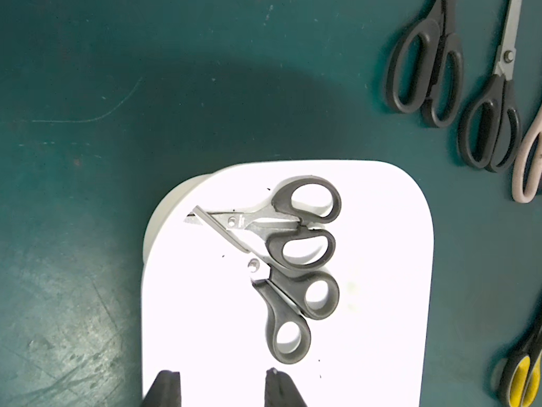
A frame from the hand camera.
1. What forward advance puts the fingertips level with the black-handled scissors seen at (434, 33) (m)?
0.208
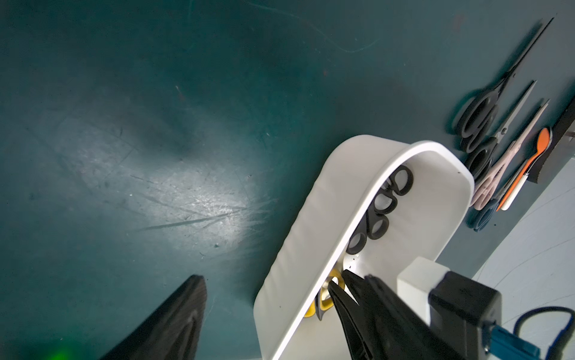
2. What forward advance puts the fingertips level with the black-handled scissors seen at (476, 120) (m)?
0.194
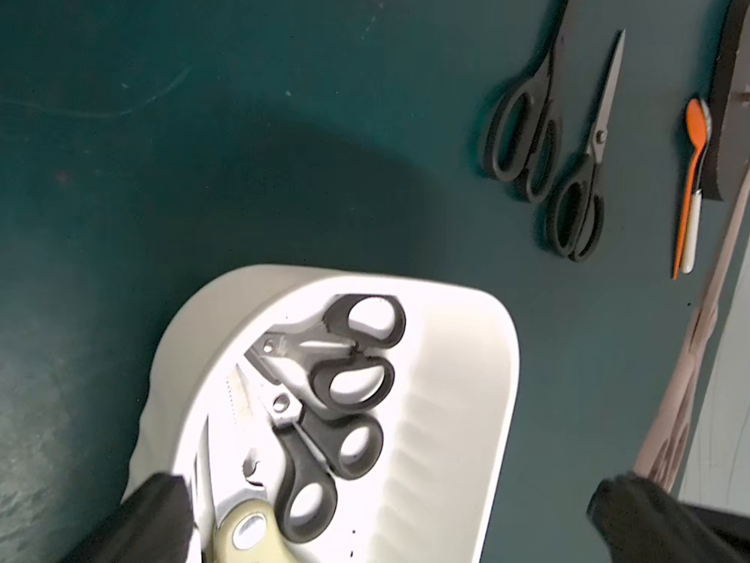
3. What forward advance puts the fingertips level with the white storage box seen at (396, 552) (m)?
0.104
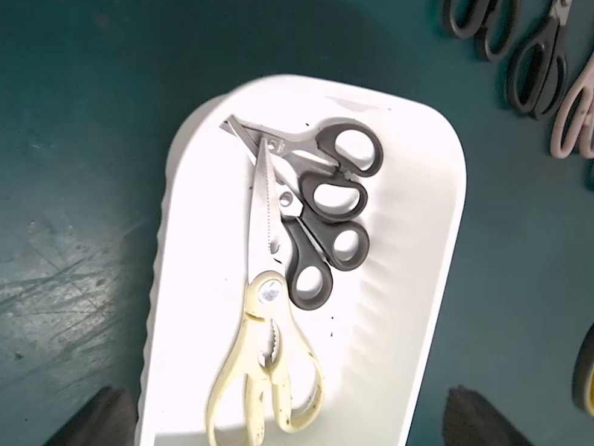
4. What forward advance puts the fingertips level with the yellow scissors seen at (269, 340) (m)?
0.124
